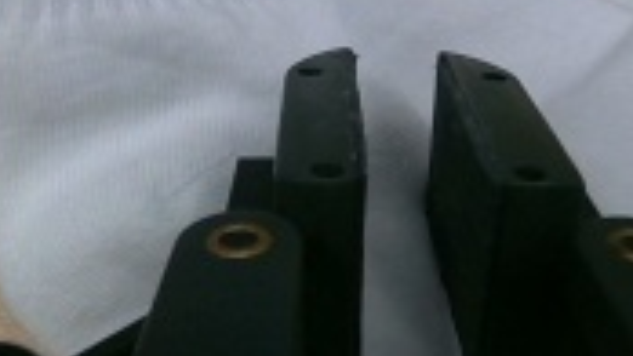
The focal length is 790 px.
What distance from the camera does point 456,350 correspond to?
0.09m

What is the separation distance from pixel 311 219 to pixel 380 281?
2.3 centimetres

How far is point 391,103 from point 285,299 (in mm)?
47

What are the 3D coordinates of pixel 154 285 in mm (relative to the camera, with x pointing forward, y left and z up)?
(96, 19, -12)

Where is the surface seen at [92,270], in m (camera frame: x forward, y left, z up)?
(0.095, 0.026, -0.011)

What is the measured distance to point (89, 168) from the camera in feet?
0.33

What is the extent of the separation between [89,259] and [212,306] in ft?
0.12

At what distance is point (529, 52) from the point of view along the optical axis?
107 millimetres

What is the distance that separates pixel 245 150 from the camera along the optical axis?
0.10m

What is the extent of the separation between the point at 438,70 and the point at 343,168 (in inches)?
1.04

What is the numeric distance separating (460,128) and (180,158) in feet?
0.12

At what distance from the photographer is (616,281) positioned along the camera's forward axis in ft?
0.21

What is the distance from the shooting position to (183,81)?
107 millimetres

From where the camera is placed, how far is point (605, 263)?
68 mm

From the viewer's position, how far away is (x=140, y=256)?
3.80 inches

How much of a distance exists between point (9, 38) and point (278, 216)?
0.201 ft

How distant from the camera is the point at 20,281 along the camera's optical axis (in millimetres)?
102

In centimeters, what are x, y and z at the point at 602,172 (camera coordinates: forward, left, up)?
(9.8, -3.6, 0.1)
